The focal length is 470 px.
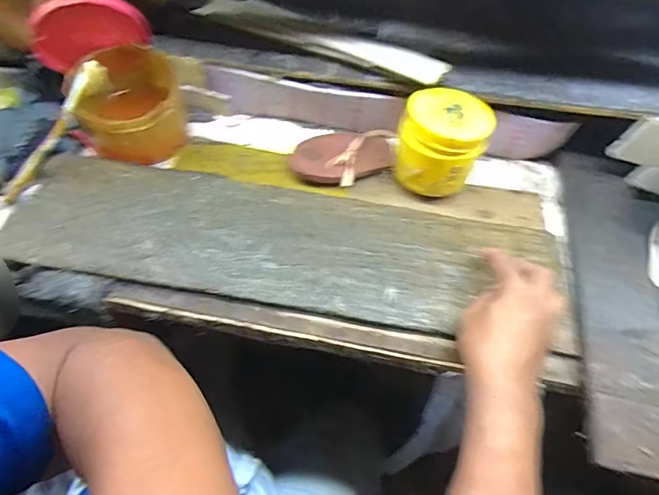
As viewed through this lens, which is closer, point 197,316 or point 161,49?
point 197,316

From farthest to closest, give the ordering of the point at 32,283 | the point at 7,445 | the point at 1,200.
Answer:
1. the point at 1,200
2. the point at 32,283
3. the point at 7,445

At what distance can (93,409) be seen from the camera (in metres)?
0.229

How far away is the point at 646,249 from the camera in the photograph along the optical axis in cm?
52.6

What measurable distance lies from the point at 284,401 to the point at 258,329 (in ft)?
1.512

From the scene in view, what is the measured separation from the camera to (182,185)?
543mm

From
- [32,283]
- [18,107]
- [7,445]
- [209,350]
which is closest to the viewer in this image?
[7,445]

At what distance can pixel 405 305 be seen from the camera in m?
0.473

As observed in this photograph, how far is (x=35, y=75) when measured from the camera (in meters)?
0.582

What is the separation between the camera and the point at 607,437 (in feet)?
1.324

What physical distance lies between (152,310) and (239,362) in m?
0.422

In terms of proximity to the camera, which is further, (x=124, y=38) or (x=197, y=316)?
(x=124, y=38)

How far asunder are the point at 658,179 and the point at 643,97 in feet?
0.339

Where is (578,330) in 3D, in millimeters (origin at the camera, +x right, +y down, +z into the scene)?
(254, 84, 474)

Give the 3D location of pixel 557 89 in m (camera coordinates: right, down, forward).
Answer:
(0.275, -0.190, 0.559)

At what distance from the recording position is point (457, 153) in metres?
0.515

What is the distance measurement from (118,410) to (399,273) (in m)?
0.325

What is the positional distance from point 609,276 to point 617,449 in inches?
7.42

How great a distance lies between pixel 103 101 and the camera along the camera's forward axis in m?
0.590

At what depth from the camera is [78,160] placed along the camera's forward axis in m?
0.539

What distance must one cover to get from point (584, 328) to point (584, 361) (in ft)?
0.130

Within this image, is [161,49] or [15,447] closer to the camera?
[15,447]

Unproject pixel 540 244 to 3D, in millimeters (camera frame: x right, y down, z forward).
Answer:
(239, -4, 527)
